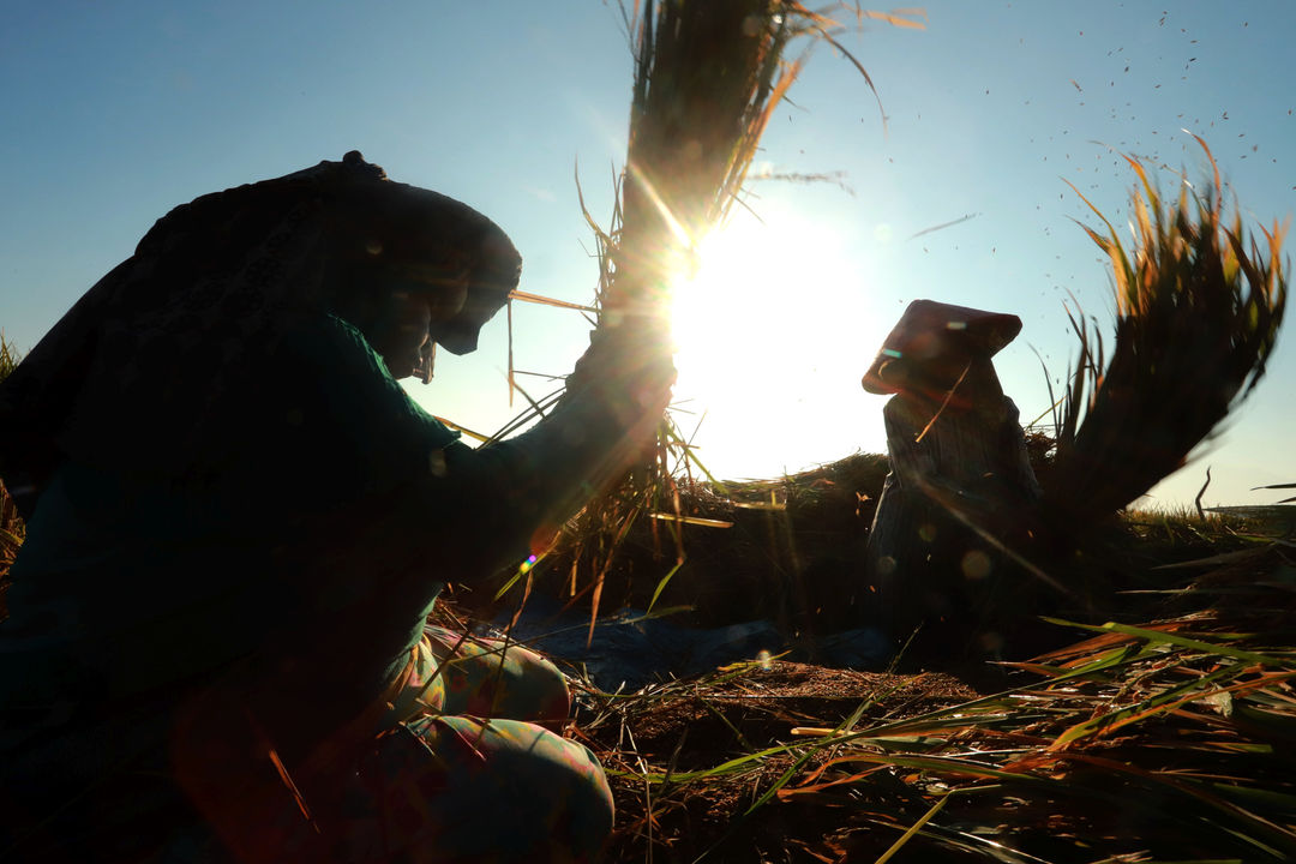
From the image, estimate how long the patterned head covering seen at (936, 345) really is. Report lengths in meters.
0.42
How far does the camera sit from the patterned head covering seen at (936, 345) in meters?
2.07
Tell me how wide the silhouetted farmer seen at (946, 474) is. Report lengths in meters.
0.37
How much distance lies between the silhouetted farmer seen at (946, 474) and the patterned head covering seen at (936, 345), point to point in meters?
0.33
